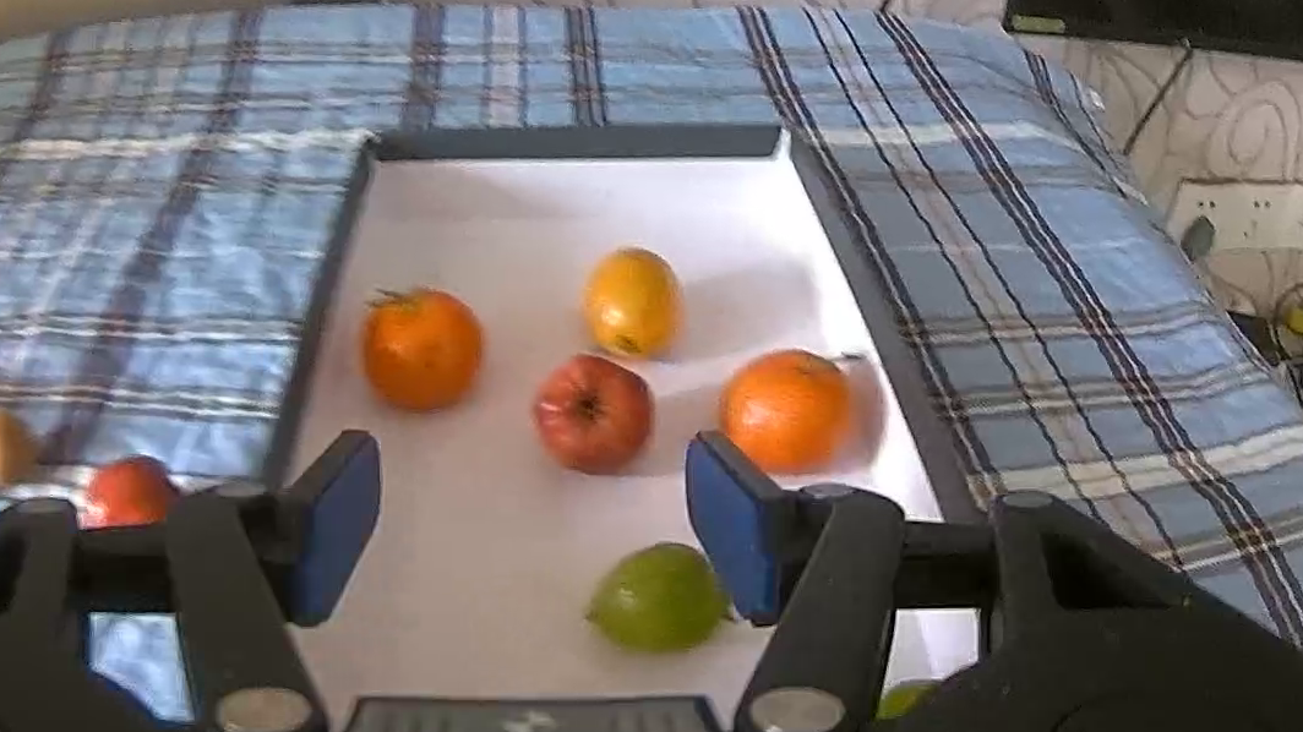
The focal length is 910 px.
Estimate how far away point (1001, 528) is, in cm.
7.9
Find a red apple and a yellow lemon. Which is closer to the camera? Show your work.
Red apple: pixel (590, 413), depth ≈ 23.8 cm
Yellow lemon: pixel (631, 300), depth ≈ 28.5 cm
Depths: 23.8 < 28.5
Closer: red apple
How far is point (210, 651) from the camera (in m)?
0.062
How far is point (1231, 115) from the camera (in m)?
0.668
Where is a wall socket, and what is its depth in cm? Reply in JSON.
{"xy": [1276, 217], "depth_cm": 72.2}
